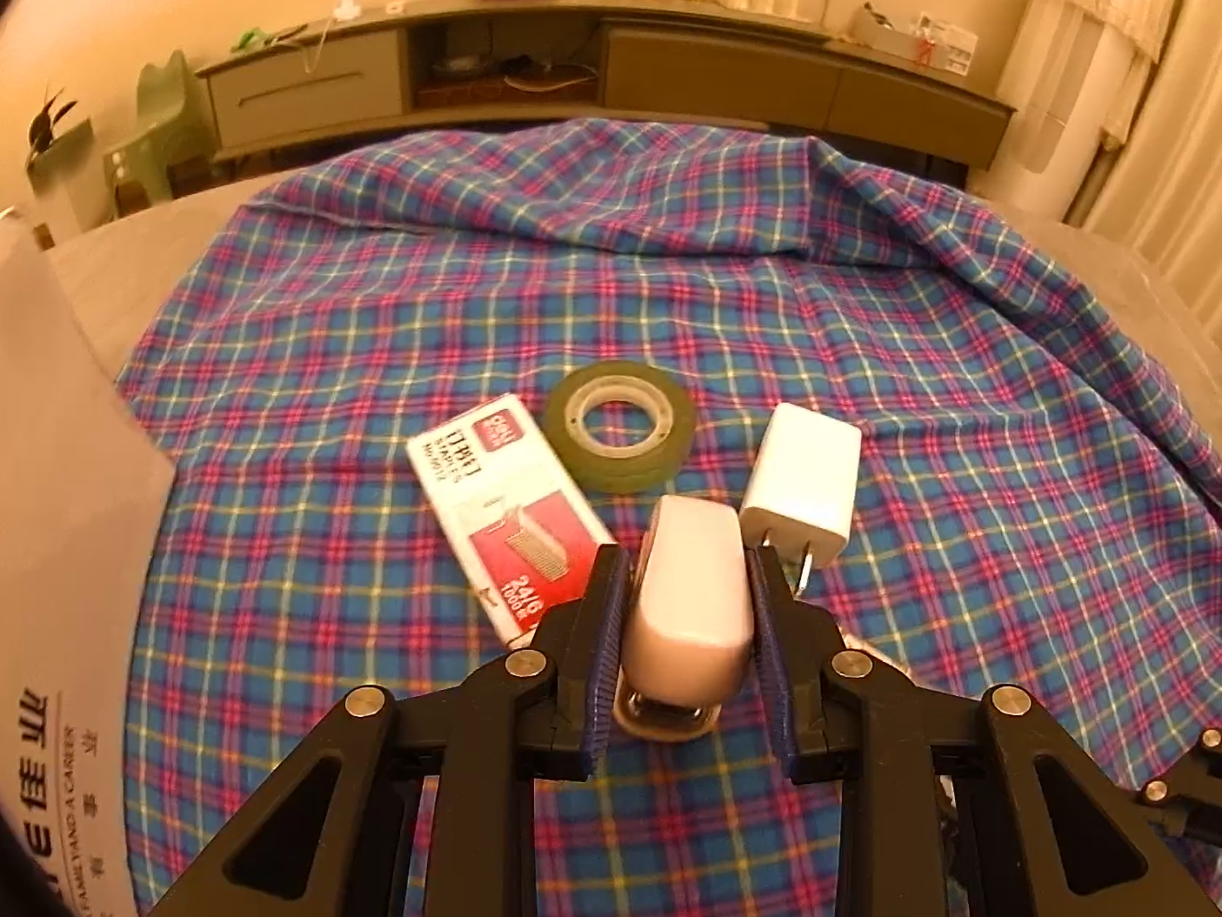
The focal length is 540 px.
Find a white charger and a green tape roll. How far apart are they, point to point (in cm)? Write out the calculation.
White charger: at (803, 486), depth ~ 14.8 cm
Green tape roll: at (622, 425), depth ~ 17.4 cm
Offset in the image plane ~ 5.6 cm
Depth offset = 17.4 - 14.8 = 2.6 cm
Straight-line distance = sqrt(offset in the image plane**2 + depth offset**2) = sqrt(5.6**2 + 2.6**2) = 6.2 cm
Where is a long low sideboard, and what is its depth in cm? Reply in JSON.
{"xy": [690, 64], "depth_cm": 105.0}
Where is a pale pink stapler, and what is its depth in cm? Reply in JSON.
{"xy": [690, 604], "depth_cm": 10.0}
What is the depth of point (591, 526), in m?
0.133
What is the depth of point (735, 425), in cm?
18.1
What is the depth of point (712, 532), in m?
0.119
